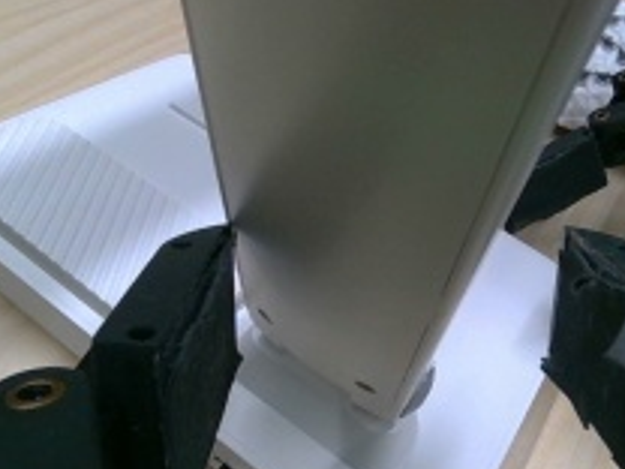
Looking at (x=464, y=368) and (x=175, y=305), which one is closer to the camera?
(x=175, y=305)

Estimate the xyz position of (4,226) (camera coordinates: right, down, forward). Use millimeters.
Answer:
(-80, -2, 174)

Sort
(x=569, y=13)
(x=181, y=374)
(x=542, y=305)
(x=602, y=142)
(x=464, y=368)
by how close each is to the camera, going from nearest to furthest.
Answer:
(x=569, y=13) → (x=181, y=374) → (x=464, y=368) → (x=542, y=305) → (x=602, y=142)

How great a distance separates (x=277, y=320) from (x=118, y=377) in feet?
0.183

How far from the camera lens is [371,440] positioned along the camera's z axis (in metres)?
0.143

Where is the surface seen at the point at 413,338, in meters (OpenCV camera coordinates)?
(0.015, 0.015, 0.093)

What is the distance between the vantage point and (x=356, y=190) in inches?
3.05

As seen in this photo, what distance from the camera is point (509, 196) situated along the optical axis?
67mm

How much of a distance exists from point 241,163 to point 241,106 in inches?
0.43

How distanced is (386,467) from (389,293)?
7.4 cm

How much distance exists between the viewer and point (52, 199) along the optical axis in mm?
180

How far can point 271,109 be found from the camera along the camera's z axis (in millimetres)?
76

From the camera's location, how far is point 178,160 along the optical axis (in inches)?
7.92

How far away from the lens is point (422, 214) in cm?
7.4

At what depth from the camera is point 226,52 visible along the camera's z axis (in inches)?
2.89

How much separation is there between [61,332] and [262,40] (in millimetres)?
124

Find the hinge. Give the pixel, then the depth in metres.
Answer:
[377, 431], 0.142 metres
